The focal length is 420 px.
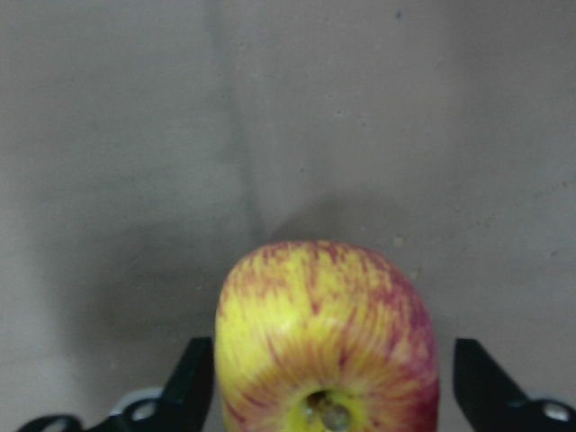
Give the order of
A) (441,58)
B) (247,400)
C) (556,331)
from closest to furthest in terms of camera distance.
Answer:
1. (247,400)
2. (441,58)
3. (556,331)

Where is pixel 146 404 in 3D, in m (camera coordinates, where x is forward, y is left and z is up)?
(0.103, 0.037, -0.046)

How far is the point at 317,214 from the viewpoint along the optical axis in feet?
0.491

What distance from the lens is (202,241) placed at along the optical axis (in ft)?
0.502

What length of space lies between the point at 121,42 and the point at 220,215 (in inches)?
2.60

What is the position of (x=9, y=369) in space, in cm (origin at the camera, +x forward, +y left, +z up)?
(16.3, 11.2, -6.0)

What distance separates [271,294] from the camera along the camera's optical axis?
10.0cm

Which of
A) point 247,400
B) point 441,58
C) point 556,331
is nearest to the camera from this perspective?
point 247,400

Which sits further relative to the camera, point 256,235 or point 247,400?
point 256,235

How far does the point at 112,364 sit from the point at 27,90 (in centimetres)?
10.6

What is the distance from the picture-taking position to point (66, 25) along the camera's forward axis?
0.138 m

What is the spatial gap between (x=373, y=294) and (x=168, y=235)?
8.4cm

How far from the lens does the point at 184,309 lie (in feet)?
0.523

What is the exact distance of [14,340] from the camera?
0.161 m

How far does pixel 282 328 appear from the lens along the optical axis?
0.095 meters

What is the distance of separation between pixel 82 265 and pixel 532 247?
164mm

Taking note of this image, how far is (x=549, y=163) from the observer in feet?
0.469

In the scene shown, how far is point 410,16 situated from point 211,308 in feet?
0.402

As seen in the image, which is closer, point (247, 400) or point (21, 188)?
point (247, 400)

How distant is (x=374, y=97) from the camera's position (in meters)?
0.140

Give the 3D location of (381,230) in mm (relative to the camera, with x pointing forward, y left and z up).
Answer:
(150, -30, -5)

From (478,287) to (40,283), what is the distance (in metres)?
0.163
